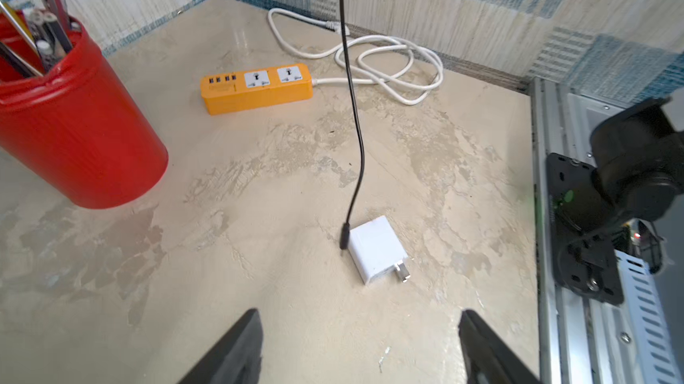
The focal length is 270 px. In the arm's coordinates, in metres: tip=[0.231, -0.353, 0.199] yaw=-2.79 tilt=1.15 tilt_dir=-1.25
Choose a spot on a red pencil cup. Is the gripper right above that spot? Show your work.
Red pencil cup: pixel (68, 126)
Spot straight below the gripper: (348, 370)
Gap right in the image ≈ -0.248 m
Gap up in the image ≈ 0.151 m
Image right, in the arm's axes = (cos(yaw), sin(yaw)) = (cos(-2.79), sin(-2.79)) = (-0.939, -0.344)
Image up, in the arm's axes = (-sin(yaw), cos(yaw)) = (0.344, -0.939)
Move = gap right × image right + gap up × image up = -0.248 × (-0.939, -0.344) + 0.151 × (0.344, -0.939) = (0.285, -0.056) m
Target = tip + move = (0.231, -0.353) + (0.285, -0.056) = (0.516, -0.409) m
Length of the move = √(0.285² + (-0.056)²) = 0.290 m
Lined up (within 0.02 m)? 0.290 ≥ 0.02, so no
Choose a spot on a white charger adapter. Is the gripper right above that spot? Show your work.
White charger adapter: pixel (377, 249)
Spot straight below the gripper: (348, 370)
Gap right in the image ≈ 0.025 m
Gap up in the image ≈ 0.095 m
Image right, in the arm's axes = (cos(yaw), sin(yaw)) = (cos(-2.79), sin(-2.79)) = (-0.939, -0.344)
Image up, in the arm's axes = (-sin(yaw), cos(yaw)) = (0.344, -0.939)
Move = gap right × image right + gap up × image up = 0.025 × (-0.939, -0.344) + 0.095 × (0.344, -0.939) = (0.009, -0.098) m
Target = tip + move = (0.231, -0.353) + (0.009, -0.098) = (0.240, -0.451) m
Length of the move = √(0.009² + (-0.098)²) = 0.098 m
Lined up (within 0.02 m)? 0.098 ≥ 0.02, so no
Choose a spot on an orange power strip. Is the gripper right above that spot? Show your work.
Orange power strip: pixel (259, 88)
Spot straight below the gripper: (348, 370)
Gap right in the image ≈ -0.147 m
Gap up in the image ≈ 0.323 m
Image right, in the arm's axes = (cos(yaw), sin(yaw)) = (cos(-2.79), sin(-2.79)) = (-0.939, -0.344)
Image up, in the arm's axes = (-sin(yaw), cos(yaw)) = (0.344, -0.939)
Move = gap right × image right + gap up × image up = -0.147 × (-0.939, -0.344) + 0.323 × (0.344, -0.939) = (0.249, -0.253) m
Target = tip + move = (0.231, -0.353) + (0.249, -0.253) = (0.480, -0.606) m
Length of the move = √(0.249² + (-0.253)²) = 0.355 m
Lined up (within 0.02 m)? 0.355 ≥ 0.02, so no
